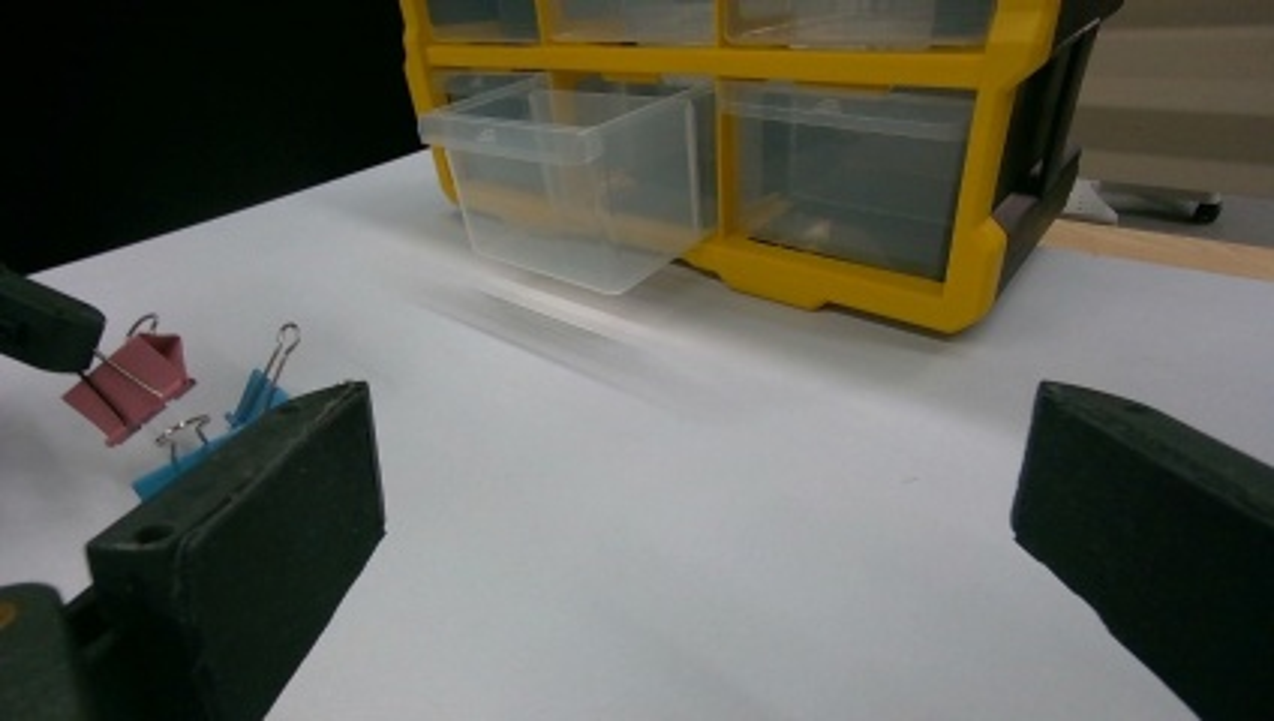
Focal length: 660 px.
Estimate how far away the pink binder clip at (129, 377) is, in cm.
24.8
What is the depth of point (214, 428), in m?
0.292
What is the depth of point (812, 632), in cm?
18.1
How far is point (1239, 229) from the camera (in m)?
1.484
